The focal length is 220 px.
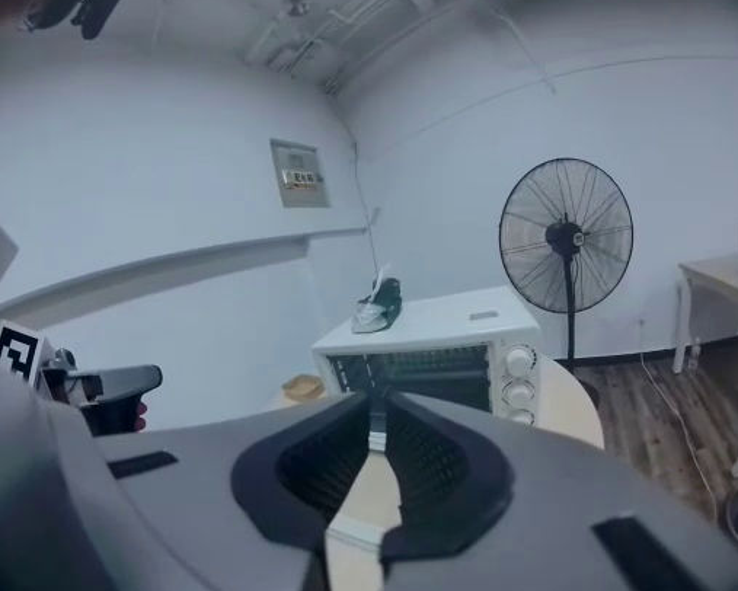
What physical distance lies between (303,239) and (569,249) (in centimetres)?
174.7

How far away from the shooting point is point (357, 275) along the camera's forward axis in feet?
6.44

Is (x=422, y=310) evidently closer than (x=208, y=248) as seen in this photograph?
Yes

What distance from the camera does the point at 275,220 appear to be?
4.523ft

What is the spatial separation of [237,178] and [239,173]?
0.04 meters

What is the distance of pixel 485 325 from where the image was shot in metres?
0.32

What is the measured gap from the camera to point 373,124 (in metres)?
1.76

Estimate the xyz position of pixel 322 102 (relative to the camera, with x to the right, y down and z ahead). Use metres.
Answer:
(-0.487, -1.910, 1.741)

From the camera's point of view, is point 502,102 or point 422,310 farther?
point 502,102

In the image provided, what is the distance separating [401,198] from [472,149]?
709 mm

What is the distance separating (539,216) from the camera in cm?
88.0

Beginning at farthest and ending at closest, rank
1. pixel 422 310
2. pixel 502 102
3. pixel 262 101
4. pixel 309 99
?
pixel 309 99, pixel 262 101, pixel 502 102, pixel 422 310

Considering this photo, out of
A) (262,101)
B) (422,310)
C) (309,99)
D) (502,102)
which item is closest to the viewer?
(422,310)

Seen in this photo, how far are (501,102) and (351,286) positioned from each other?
1.88 metres

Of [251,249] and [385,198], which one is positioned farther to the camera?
[385,198]

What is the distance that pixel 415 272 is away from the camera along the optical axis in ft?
6.20

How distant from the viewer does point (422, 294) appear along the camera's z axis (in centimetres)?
189.7

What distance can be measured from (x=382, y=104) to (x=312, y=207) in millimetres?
1215

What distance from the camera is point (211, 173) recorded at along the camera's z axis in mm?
1062

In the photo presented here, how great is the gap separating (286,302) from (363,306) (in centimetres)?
127.4

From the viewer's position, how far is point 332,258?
179.8 cm

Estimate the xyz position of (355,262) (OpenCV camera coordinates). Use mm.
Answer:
(-119, -295, 1962)

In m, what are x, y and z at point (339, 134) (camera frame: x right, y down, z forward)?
(-0.304, -1.586, 1.874)
